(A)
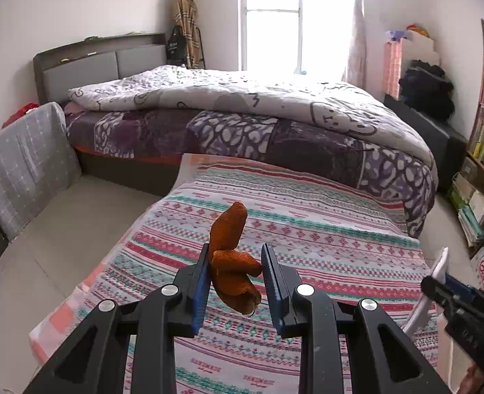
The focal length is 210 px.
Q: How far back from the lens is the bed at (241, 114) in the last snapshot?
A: Somewhere near 0.660 meters.
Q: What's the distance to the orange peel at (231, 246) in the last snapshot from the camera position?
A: It's 0.108 meters away.
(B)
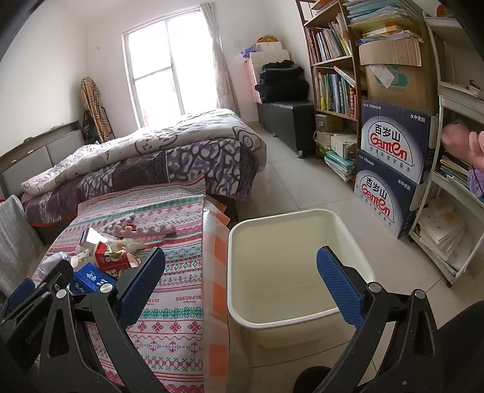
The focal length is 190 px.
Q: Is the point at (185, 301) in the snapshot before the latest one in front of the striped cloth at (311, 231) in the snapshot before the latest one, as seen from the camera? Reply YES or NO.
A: YES
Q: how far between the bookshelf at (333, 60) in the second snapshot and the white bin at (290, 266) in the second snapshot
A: Around 0.988 meters.
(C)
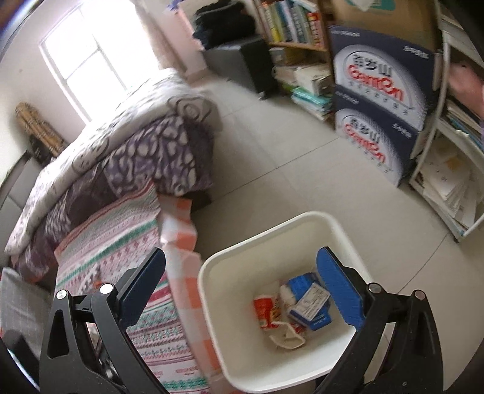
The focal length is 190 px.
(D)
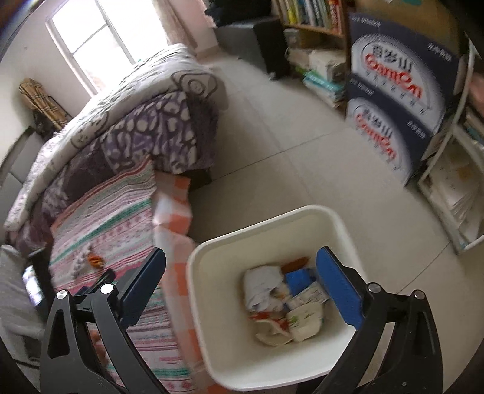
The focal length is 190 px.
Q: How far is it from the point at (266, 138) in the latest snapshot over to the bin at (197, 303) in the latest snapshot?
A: About 0.652 meters.
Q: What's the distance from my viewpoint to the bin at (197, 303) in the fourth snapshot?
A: 0.221 meters from the camera.
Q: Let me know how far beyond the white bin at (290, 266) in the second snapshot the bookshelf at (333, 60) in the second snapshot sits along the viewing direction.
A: It's 0.262 meters deeper.
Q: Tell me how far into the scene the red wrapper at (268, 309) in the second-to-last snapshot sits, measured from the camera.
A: 0.394 meters or so.
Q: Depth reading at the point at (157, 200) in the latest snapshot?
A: Close to 0.364 meters.
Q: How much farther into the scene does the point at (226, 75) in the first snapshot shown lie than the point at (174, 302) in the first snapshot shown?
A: That's about 1.395 meters.
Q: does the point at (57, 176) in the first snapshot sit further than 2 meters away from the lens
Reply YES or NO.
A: NO
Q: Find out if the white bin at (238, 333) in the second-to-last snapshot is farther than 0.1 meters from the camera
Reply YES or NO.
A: YES
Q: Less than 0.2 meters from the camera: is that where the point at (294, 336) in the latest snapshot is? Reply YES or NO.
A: NO
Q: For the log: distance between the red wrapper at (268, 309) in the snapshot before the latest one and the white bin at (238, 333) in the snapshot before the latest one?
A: Looks like 0.151 meters.
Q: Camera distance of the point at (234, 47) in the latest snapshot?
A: Estimated at 1.199 meters.
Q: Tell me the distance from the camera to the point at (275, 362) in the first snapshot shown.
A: Looks like 0.211 meters.
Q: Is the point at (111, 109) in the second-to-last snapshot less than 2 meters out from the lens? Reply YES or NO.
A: YES
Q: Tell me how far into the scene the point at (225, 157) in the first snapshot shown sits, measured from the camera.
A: Maybe 0.606 meters.
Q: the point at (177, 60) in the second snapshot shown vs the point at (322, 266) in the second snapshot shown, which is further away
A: Farther: the point at (177, 60) in the second snapshot shown
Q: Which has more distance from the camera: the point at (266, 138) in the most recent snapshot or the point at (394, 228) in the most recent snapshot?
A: The point at (266, 138) in the most recent snapshot, I'd say.
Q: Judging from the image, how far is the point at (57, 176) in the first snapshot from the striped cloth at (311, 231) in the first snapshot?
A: Around 1.298 meters, point to point.
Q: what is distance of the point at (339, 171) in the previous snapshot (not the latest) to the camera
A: That's 0.605 meters.
